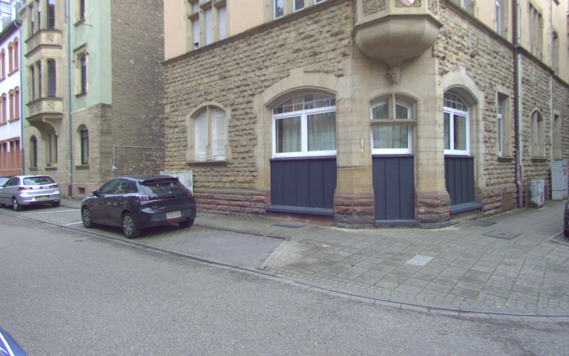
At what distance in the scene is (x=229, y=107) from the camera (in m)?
10.8

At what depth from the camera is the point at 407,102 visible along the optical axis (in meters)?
8.46

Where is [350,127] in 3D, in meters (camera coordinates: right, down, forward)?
(1.54, -1.14, 8.18)

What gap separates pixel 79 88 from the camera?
18.4 metres

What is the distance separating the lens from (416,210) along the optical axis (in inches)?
326

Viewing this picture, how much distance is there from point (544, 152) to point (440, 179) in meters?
9.28

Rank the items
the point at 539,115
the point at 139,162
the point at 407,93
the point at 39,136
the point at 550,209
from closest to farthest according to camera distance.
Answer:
the point at 407,93 → the point at 550,209 → the point at 539,115 → the point at 139,162 → the point at 39,136

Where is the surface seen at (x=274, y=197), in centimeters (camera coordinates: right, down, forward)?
(-27, 52, 1001)

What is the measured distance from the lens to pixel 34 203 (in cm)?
1456

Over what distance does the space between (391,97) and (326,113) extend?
1805mm

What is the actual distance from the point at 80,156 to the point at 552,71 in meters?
23.0

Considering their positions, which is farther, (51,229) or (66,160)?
(66,160)

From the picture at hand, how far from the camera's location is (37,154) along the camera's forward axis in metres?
23.8

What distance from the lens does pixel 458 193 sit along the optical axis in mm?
9231

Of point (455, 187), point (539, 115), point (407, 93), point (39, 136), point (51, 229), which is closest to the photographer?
point (407, 93)

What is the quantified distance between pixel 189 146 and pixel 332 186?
580cm

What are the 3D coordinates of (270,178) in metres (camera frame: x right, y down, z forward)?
(-0.40, 0.00, 9.99)

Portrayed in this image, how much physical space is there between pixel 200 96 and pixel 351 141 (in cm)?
586

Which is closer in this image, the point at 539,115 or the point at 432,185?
the point at 432,185

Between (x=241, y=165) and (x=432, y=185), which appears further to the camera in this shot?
(x=241, y=165)

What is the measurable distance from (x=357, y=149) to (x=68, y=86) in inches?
691

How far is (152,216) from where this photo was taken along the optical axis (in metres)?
8.15

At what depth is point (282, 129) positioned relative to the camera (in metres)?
10.5
